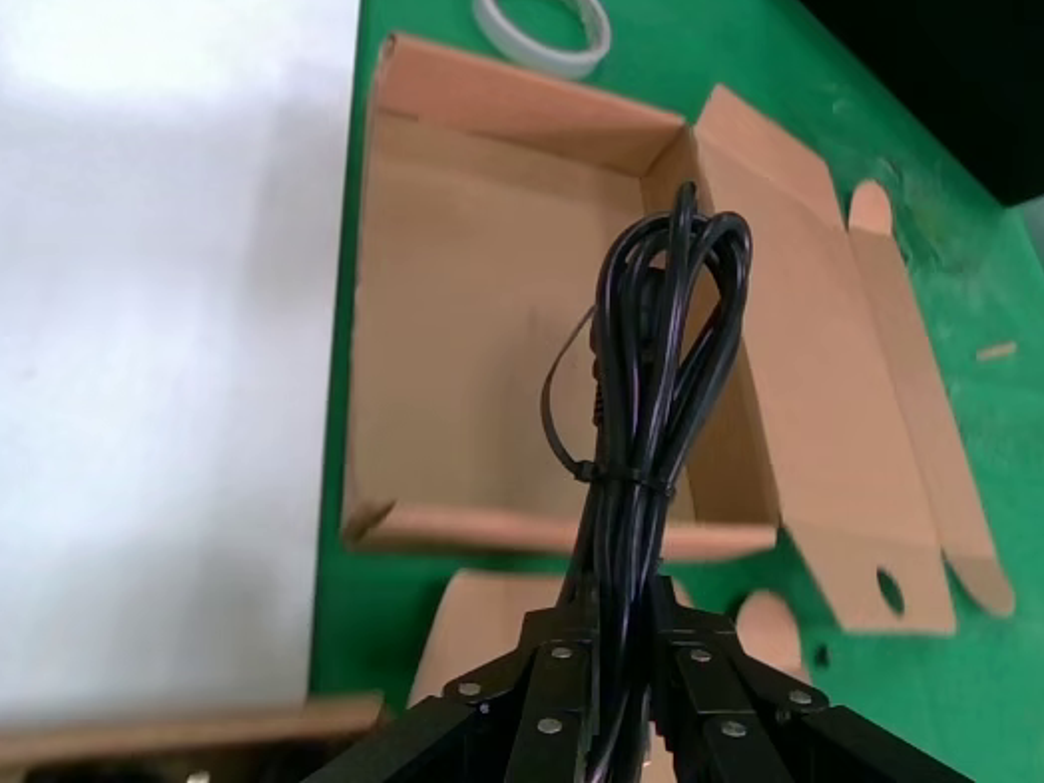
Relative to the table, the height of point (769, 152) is 33 millimetres.
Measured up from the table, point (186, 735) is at 57 millimetres.
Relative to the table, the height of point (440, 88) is 27 millimetres.
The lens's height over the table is 319 millimetres.
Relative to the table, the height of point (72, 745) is 58 millimetres.
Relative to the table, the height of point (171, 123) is 0 millimetres.
